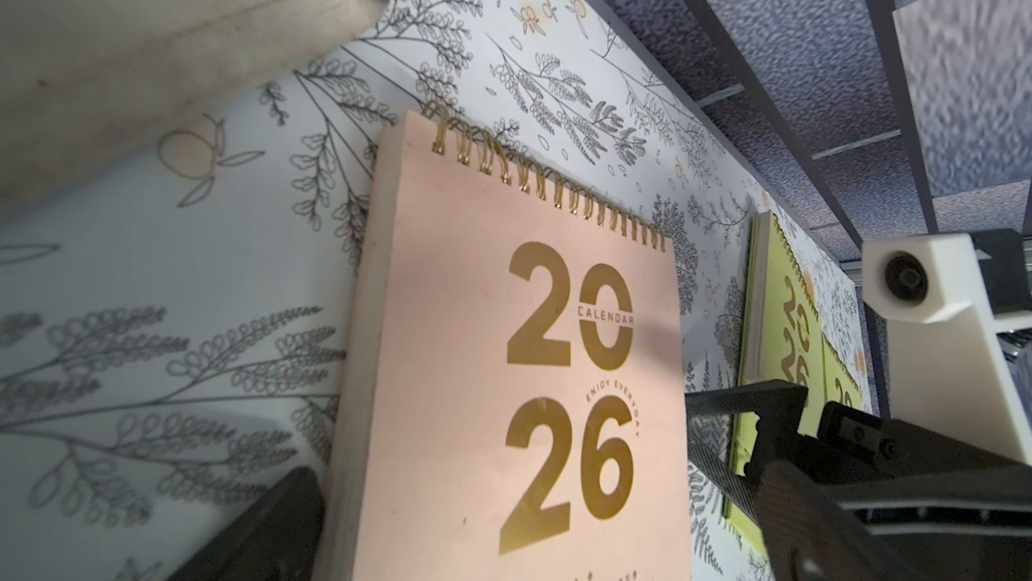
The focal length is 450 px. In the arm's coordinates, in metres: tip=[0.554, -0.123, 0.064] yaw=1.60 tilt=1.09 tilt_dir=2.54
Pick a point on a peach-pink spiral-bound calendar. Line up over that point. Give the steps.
Peach-pink spiral-bound calendar: at (509, 518)
Where the gripper would land: (467, 472)
Gap right in the picture ≈ 0.016 m
Gap up in the picture ≈ -0.011 m
Picture right, in the arm's axes = (cos(yaw), sin(yaw)) = (cos(1.60), sin(1.60)) = (-0.029, 1.000)
Picture up, in the arm's axes = (-sin(yaw), cos(yaw)) = (-1.000, -0.029)
Move = gap right × picture right + gap up × picture up = 0.016 × (-0.029, 1.000) + (-0.011) × (-1.000, -0.029) = (0.011, 0.016) m
Target = tip + move = (0.554, -0.123) + (0.011, 0.016) = (0.565, -0.107) m
Distance to move = √(0.011² + 0.016²) = 0.019 m
Lined up already (within 0.02 m)? 0.019 < 0.02, so yes
